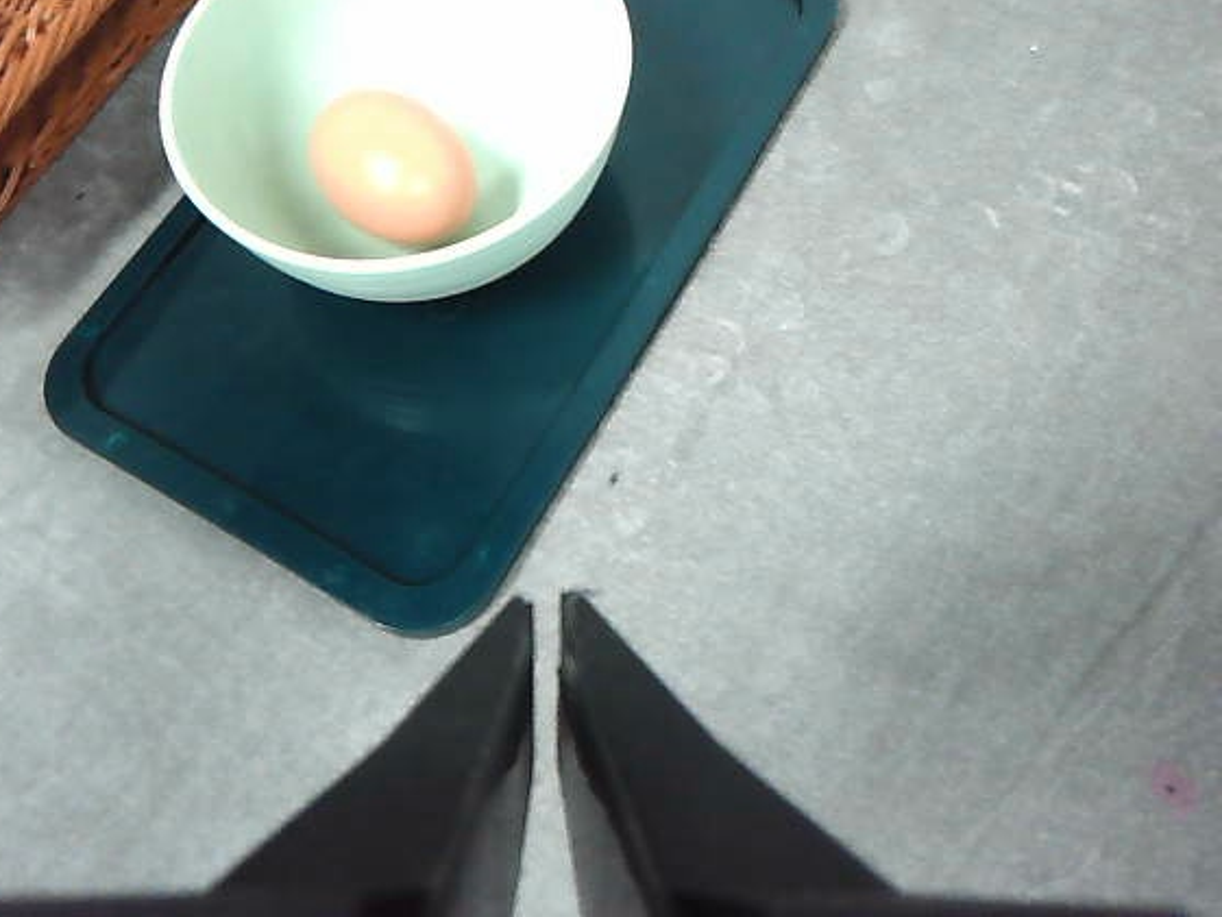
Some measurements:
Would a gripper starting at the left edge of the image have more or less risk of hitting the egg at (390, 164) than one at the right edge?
More
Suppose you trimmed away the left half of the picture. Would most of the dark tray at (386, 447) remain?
No
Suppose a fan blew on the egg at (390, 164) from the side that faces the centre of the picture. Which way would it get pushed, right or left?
Left
